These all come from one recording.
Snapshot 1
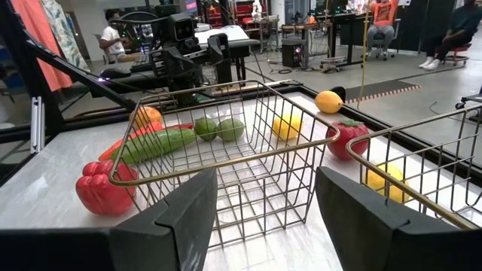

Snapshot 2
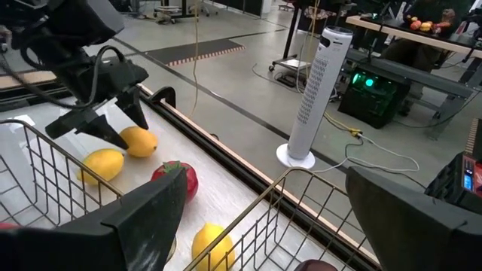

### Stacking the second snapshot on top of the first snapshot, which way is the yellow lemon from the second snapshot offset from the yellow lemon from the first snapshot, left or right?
left

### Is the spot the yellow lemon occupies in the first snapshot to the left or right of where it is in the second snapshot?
right

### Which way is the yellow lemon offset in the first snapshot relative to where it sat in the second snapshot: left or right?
right

